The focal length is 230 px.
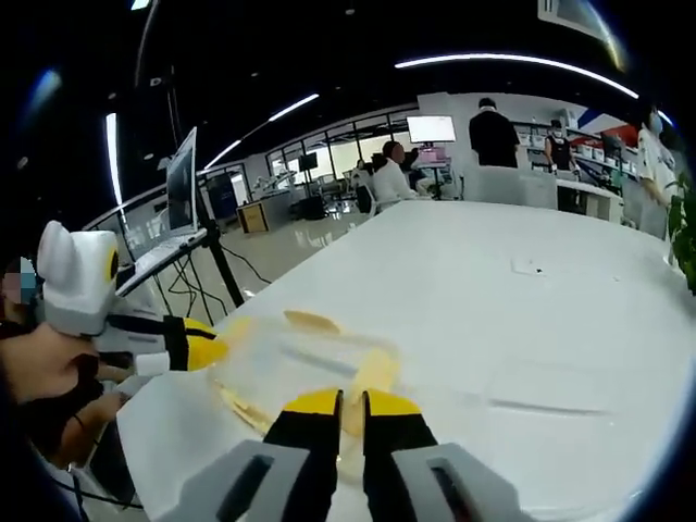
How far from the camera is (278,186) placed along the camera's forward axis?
183.07 inches

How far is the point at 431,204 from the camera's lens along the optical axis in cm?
86.3

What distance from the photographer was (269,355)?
0.270 meters

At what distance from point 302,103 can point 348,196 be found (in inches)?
86.04

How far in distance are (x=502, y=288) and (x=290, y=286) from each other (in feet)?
1.229

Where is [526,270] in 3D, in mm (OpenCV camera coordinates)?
(312, -15, 312)

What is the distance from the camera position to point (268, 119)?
138.10 inches

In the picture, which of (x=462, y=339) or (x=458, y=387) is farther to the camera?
(x=462, y=339)

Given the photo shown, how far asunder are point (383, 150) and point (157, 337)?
2.275m

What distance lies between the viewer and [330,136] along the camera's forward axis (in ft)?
15.720

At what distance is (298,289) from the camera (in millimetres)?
418

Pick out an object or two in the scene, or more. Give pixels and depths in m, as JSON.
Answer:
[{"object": "stand", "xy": [225, 268], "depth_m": 0.613}, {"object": "container", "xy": [285, 361], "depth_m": 0.255}]

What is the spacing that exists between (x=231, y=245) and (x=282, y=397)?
4.495 m

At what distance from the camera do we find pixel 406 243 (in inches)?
20.47

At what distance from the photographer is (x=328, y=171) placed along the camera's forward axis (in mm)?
5088

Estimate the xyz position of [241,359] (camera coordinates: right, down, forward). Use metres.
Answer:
(-0.143, 0.108, 0.268)

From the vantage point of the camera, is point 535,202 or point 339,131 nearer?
point 535,202

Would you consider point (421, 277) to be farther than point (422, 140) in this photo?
No
